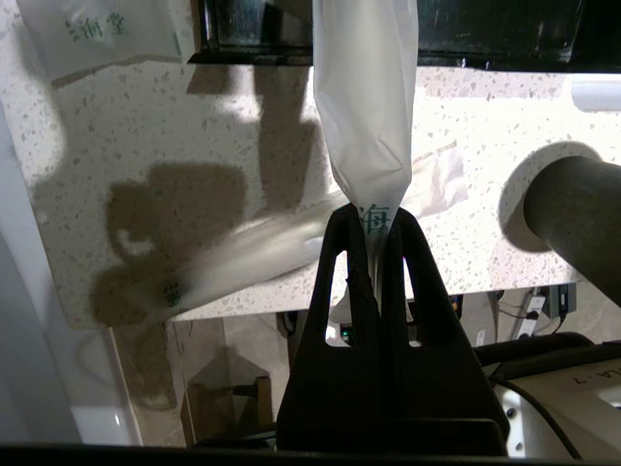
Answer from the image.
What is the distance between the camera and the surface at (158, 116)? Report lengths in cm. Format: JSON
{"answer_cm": 22.7}
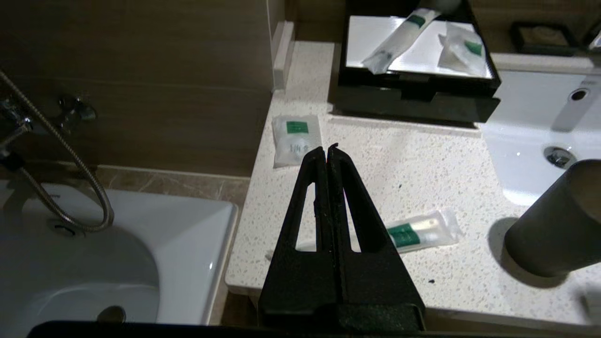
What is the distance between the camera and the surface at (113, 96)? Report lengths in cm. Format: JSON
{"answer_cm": 54.3}
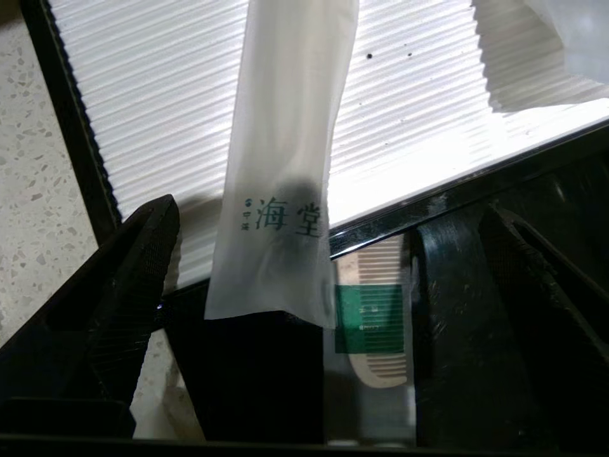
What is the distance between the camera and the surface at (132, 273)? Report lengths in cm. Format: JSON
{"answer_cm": 9.1}
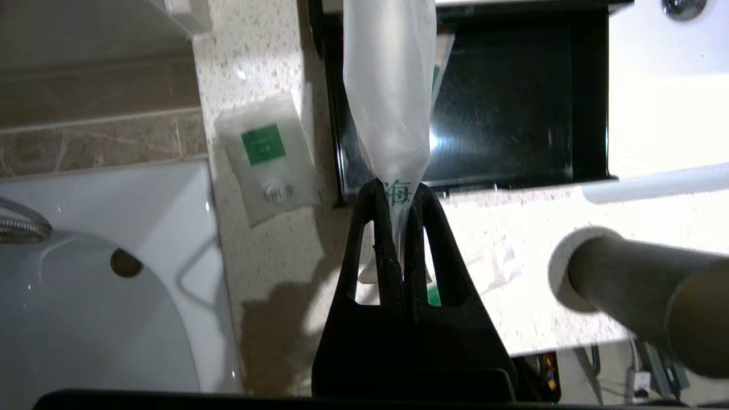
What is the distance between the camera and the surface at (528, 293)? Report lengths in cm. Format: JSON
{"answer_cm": 33.1}
